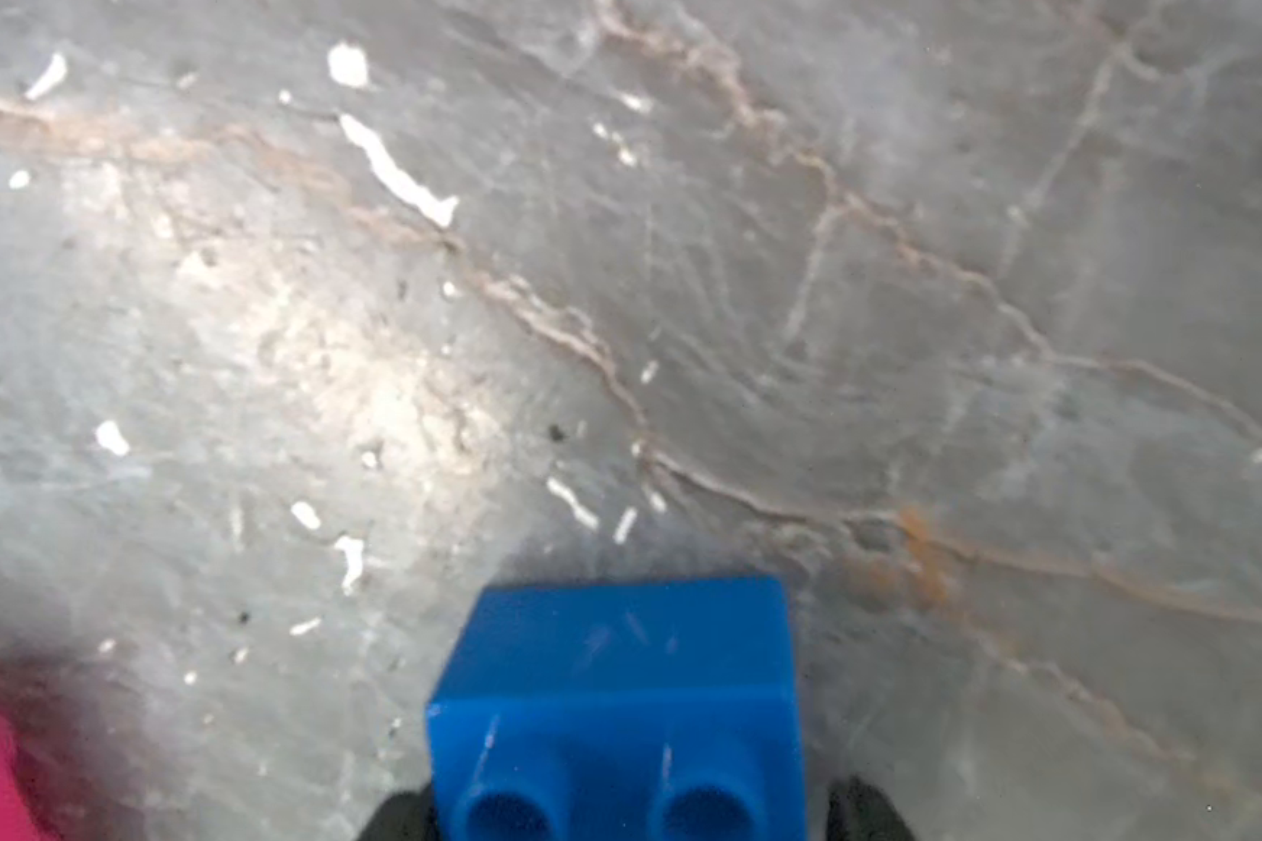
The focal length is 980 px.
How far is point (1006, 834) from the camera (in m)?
0.101
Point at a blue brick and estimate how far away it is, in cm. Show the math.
Position in the image: (620, 782)
Endpoints: (444, 833), (806, 815)
Span in the image = √((806 - 444)² + (833 - 815)²) = 362 px
True span ≈ 3.1 cm
Distance = focal length × true span / span in the image = 980 × 3.1 / 362 = 8.4 cm
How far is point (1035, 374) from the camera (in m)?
0.092
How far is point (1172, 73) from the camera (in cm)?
8.5
